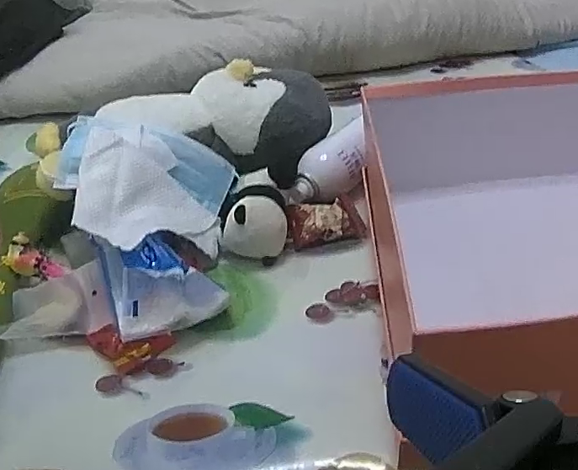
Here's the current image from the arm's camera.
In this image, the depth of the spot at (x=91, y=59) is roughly 90 cm.
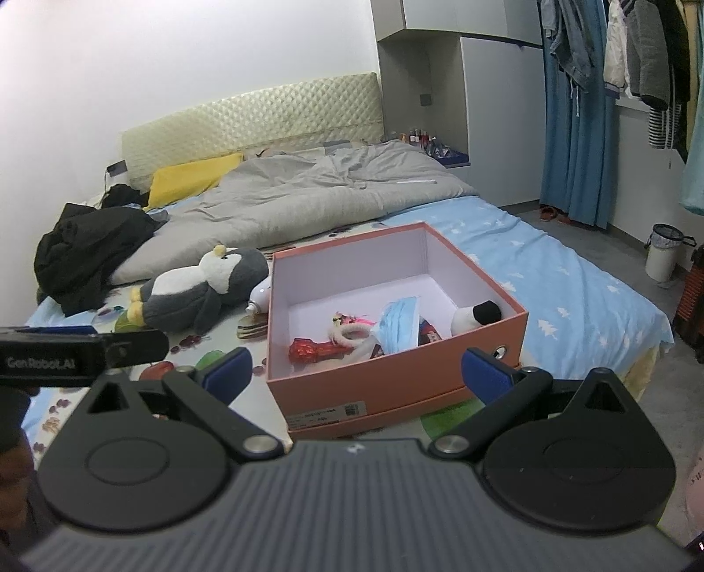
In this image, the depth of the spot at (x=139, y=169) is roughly 178 cm.
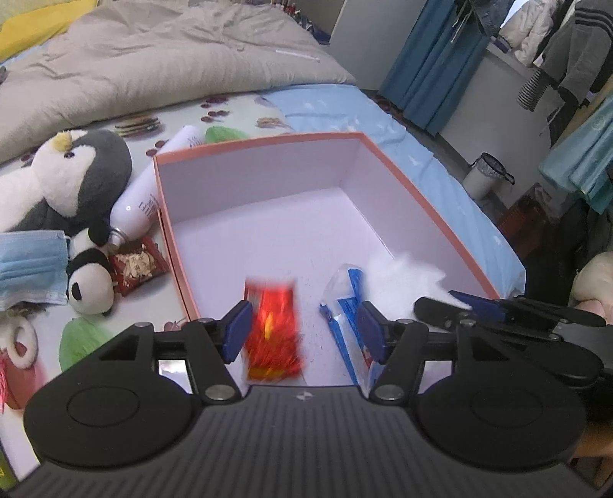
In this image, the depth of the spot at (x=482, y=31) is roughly 83 cm.
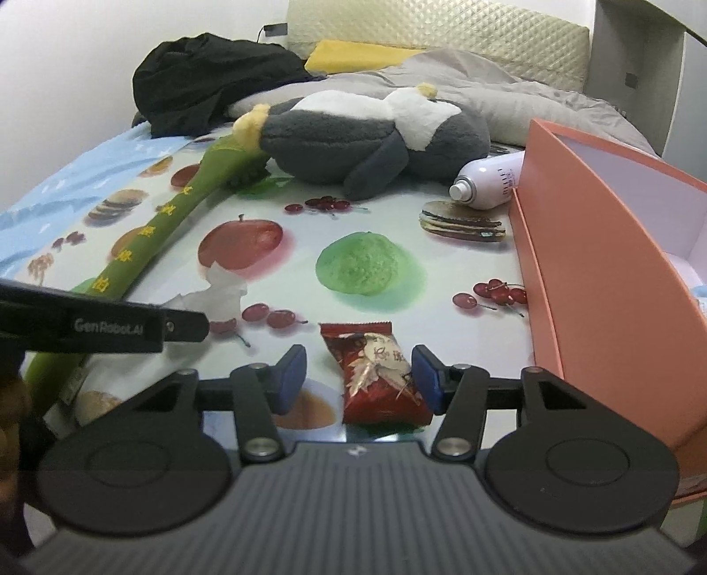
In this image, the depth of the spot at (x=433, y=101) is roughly 36 cm.
